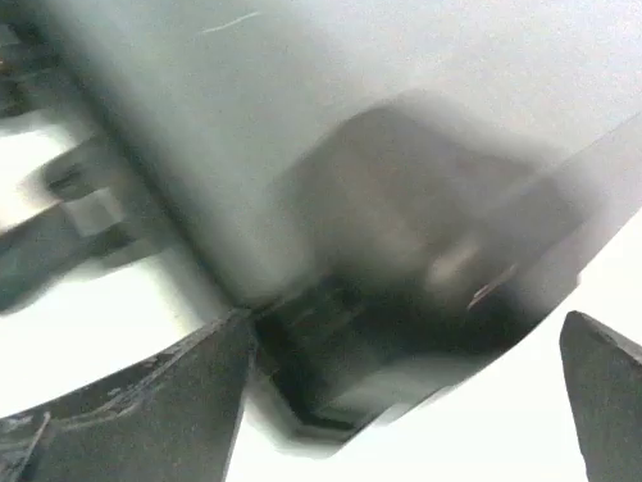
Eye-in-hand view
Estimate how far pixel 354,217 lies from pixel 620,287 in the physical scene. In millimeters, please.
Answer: About 198 millimeters.
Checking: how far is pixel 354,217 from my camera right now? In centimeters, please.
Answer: 12.3 centimeters from the camera.
